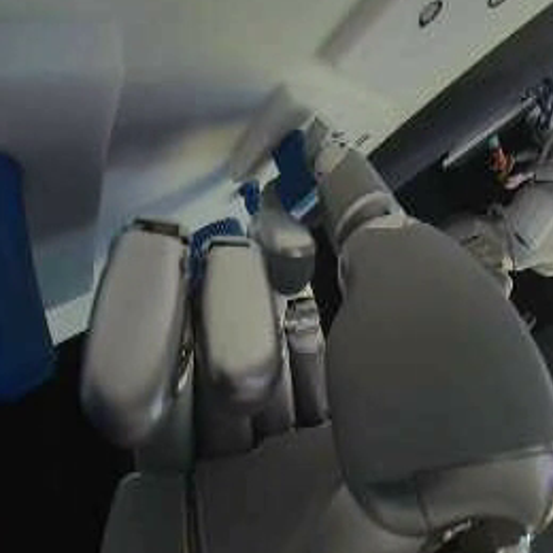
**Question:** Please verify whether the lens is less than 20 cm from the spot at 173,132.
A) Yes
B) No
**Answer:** A

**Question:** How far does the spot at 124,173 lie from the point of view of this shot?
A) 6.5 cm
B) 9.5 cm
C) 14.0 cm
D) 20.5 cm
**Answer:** B

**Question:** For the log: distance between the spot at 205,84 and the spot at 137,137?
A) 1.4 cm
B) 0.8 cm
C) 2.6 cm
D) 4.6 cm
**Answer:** C

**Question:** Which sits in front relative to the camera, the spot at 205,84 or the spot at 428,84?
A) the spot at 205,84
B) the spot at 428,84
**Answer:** A

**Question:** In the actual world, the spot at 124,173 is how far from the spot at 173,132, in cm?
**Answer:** 2.1 cm

